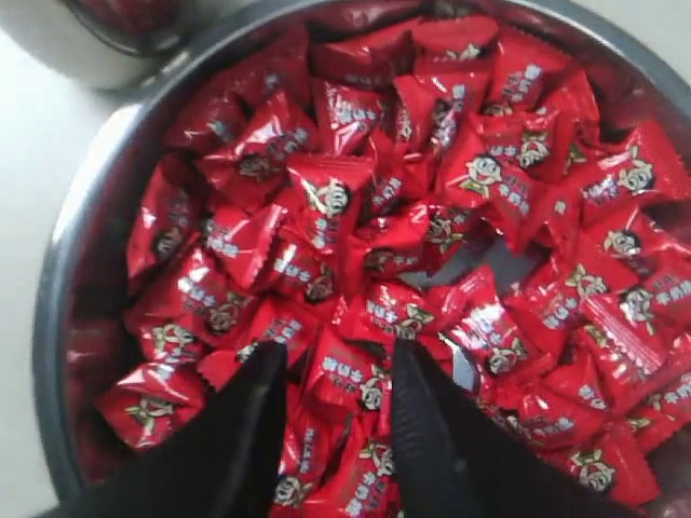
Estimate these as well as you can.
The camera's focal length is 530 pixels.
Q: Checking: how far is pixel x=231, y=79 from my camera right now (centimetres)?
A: About 17 centimetres
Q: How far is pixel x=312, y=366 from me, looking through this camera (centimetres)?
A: About 18 centimetres
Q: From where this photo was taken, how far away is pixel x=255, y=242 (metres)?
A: About 0.18 metres
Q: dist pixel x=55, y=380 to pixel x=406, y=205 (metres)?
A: About 0.13 metres
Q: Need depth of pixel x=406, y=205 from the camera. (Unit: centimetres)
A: About 20 centimetres
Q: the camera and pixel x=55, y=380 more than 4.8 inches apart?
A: Yes
